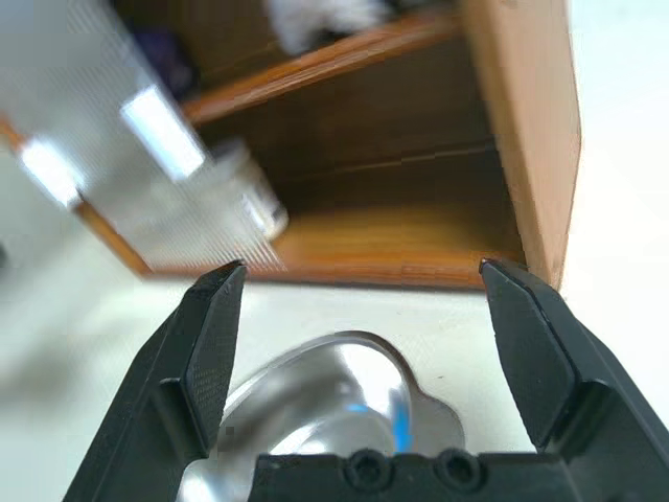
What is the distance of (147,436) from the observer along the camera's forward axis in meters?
0.065

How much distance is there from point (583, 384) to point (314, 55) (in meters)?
0.180

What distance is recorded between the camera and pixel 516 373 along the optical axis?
0.289 feet

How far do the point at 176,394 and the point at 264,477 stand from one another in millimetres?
20

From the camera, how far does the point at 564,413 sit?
71 mm

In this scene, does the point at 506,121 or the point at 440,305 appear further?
the point at 440,305

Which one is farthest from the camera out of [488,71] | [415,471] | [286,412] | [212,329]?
[286,412]

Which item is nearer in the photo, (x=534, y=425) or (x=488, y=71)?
(x=534, y=425)

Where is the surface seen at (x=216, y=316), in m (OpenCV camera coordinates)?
(-0.023, 0.013, 0.084)

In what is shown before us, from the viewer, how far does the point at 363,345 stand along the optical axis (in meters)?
0.218

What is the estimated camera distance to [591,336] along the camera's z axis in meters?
0.074

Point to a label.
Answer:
(248,202)

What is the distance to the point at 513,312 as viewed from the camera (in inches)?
3.55

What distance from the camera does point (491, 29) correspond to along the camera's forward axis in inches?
5.86

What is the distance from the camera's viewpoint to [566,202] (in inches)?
9.57

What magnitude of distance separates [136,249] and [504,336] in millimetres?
450

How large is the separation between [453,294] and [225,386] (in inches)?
7.57

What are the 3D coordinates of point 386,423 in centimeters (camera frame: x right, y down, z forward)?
(2.7, 8.3, 19.6)
